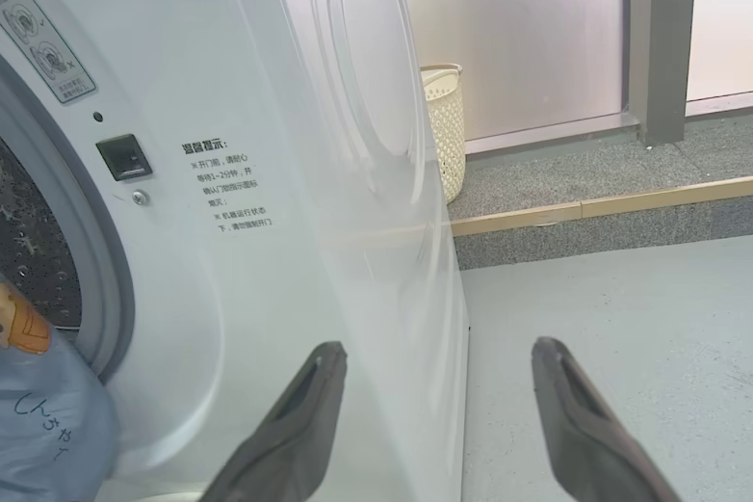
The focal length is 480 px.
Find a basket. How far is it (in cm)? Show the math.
Location: (443, 74)
Endpoints: (440, 64), (460, 191)
Span in the image = √((460 - 440)² + (191 - 64)²) = 129 px
Actual span ≈ 25.8 cm
Depth = focal length · actual span / span in the image = 480 · 25.8 / 129 = 96.0 cm
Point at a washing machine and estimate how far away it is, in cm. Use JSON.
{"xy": [186, 72], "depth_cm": 21.0}
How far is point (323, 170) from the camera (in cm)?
26.2
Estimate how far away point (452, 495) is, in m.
0.50
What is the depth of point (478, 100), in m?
1.20
